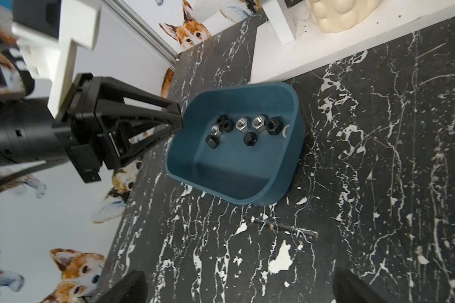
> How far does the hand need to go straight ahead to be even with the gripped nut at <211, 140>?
approx. 310mm
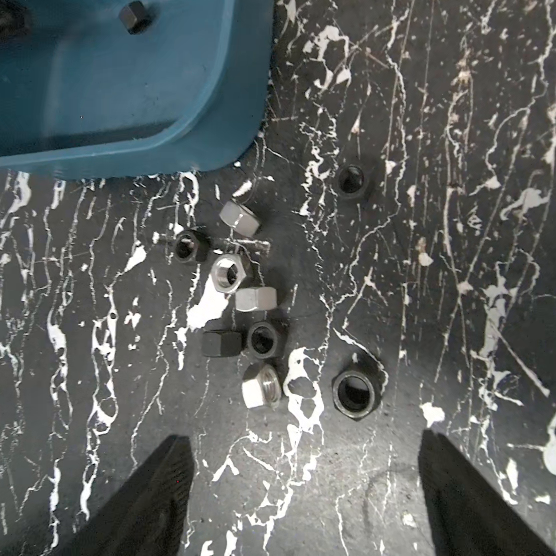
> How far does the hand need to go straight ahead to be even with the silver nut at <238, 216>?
approx. 125mm
